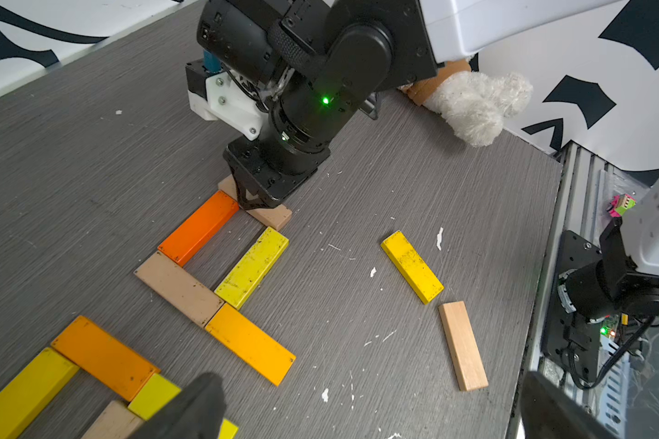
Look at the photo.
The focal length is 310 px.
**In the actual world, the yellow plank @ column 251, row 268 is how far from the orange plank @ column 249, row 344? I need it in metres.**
Approx. 0.075 metres

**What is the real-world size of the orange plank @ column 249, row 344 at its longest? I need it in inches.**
Approx. 3.6 inches

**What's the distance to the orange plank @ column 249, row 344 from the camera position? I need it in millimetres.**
Approx. 307 millimetres

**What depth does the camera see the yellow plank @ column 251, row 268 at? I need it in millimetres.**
Approx. 341 millimetres

